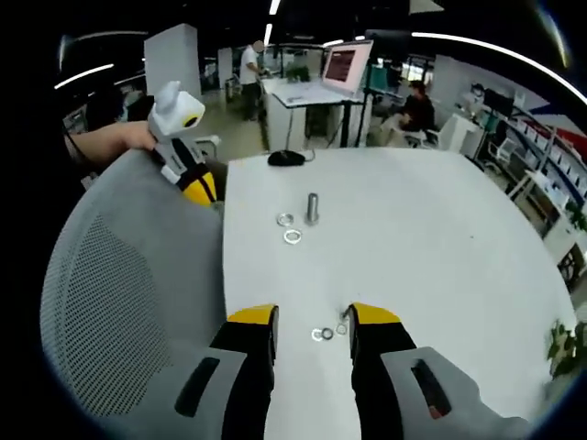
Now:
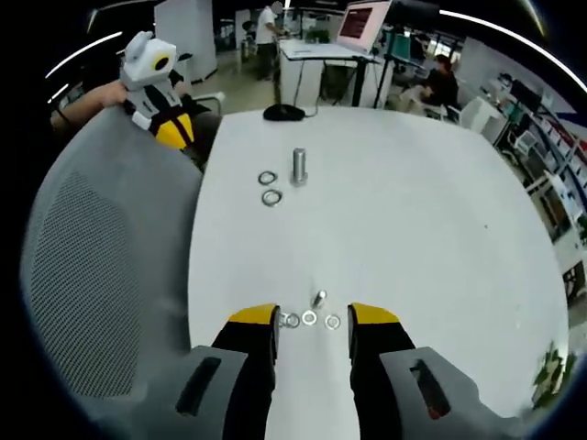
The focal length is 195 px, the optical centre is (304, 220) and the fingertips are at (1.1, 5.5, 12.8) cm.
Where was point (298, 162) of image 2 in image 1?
[312, 205]
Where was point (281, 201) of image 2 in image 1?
[299, 239]
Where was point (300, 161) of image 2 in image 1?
[314, 204]
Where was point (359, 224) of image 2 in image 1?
[367, 251]
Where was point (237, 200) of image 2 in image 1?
[260, 240]
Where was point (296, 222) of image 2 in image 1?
[315, 255]
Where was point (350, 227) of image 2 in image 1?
[360, 255]
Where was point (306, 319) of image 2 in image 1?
[325, 335]
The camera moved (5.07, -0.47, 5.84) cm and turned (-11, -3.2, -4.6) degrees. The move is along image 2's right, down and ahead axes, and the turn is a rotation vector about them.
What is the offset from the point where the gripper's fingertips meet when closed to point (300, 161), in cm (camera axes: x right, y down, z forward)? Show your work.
Same point in image 1: (314, 204)
Lens distortion: small
Corrected for the turn = (314, 204) rotated by (11, 3.2, 4.6) degrees = (328, 166)
Disparity in x = 328 - 300 = 28 px
Pixels from centre = 328 - 304 = 24 px
Depth = (focal length × move right - pixels from centre × move ahead) / disparity = (195 × 5.07 - 24 × 5.84) / 28 = (988.65 - 140.16) / 28 = 848.49 / 28 = 30.3 cm
Right of the camera ≈ -0.6 cm
Down from the camera ≈ -9.5 cm
From the fingertips = (right, down, depth) - fingertips = (-0.6, -9.5, 30.3) - (1.1, 5.5, 12.8) = (-1.7, -15.0, 17.5) cm
Is that point where the fingertips would close? no
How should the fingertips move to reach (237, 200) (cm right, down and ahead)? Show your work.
Same point in image 1: (260, 240)
Lens distortion: too large to triangulate
Depth by eye ≈ 31.7 cm
Right of the camera ≈ -11.5 cm
Down from the camera ≈ -3.5 cm
From the fingertips = (right, down, depth) - fingertips = (-11.5, -3.5, 31.7) - (1.1, 5.5, 12.8) = (-12.6, -9.0, 18.9) cm
Is that point where the fingertips would close? no
